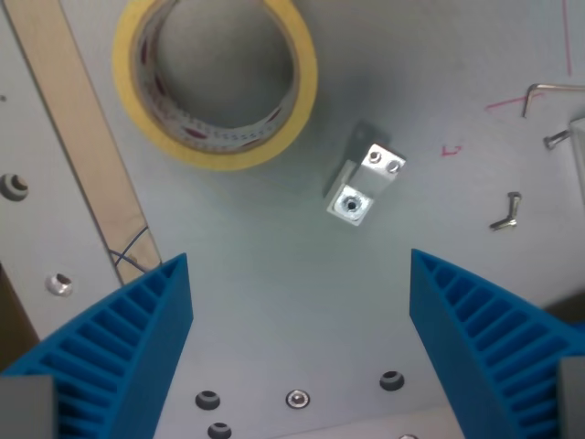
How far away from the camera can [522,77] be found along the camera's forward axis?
32.5cm

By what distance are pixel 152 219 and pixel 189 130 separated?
7.7 centimetres

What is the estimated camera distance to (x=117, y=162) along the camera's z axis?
342 millimetres

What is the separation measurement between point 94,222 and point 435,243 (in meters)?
0.222

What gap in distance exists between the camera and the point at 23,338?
392mm

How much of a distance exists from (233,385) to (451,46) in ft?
0.897

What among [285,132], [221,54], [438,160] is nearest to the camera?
[285,132]

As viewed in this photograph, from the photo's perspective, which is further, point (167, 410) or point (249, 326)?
point (167, 410)

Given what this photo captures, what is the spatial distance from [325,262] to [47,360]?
0.280 m

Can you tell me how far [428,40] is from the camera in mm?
315

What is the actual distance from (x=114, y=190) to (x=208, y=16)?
121 mm

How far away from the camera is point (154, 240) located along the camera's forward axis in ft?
1.191

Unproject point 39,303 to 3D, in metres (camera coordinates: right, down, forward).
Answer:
(-0.173, 0.048, 0.382)

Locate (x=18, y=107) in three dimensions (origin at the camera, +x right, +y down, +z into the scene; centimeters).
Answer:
(-16.1, -7.3, 32.8)

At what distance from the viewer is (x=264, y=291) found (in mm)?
380

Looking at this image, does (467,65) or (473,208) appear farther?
(473,208)

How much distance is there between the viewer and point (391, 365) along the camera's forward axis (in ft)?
1.335

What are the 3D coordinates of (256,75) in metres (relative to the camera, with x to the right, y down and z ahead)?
(-0.022, -0.090, 0.321)

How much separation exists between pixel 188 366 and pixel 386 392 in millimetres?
148

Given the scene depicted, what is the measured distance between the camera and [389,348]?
0.401 m

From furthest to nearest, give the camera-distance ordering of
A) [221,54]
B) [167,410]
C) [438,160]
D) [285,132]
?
[167,410] > [438,160] > [221,54] > [285,132]

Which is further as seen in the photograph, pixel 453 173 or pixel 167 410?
pixel 167 410

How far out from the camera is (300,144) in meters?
0.338
